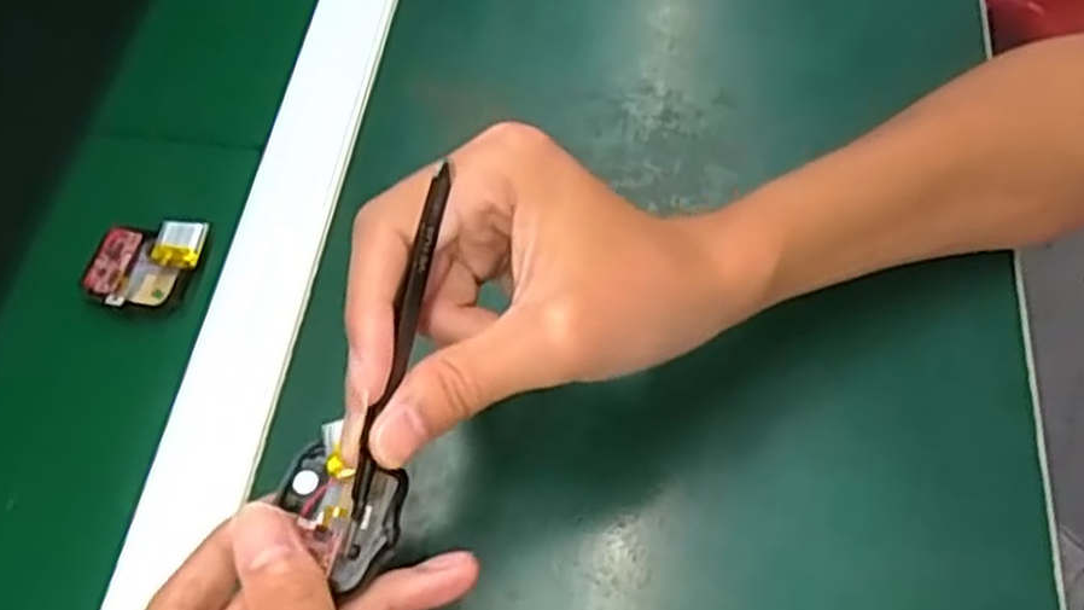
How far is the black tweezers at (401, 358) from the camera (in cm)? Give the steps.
Opposite edges: (447, 158), (353, 522)
Actual size across the line of sight ≈ 10.7 cm
Size in pixels = √((447 - 353)² + (522 - 158)²) = 376 px
Focal length ≈ 960 px
Distance from the camera = focal length · actual size / size in pixels = 960 · 10.7 / 376 = 27.3 cm
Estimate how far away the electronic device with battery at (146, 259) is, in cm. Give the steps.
Opposite edges: (87, 265), (200, 264)
Actual size across the line of sight ≈ 4.9 cm
Size in pixels = √((200 - 87)² + (265 - 264)²) = 113 px
Distance from the camera = focal length · actual size / size in pixels = 960 · 4.9 / 113 = 41.6 cm
